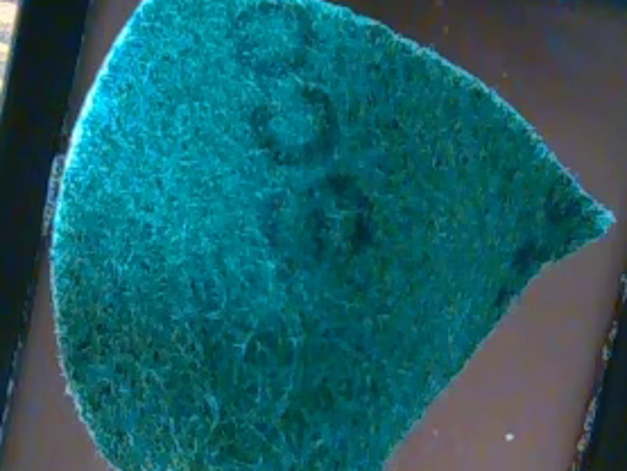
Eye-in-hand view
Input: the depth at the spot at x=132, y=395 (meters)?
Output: 0.073 meters
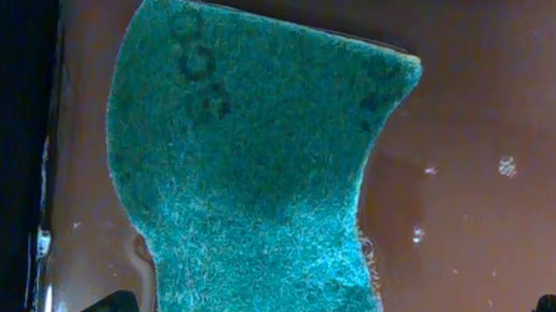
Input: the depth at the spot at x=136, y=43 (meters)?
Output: 0.119 meters
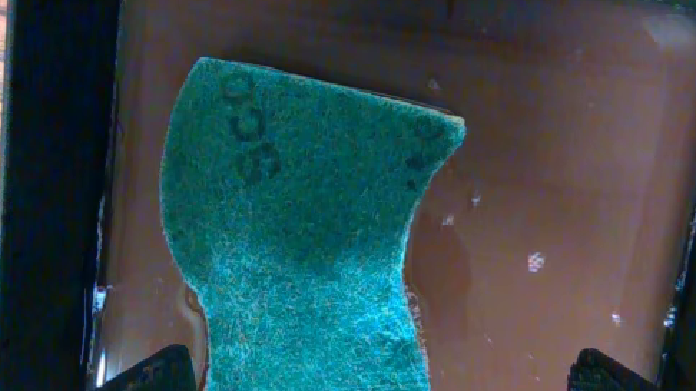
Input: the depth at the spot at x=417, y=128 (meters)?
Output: 0.116 meters
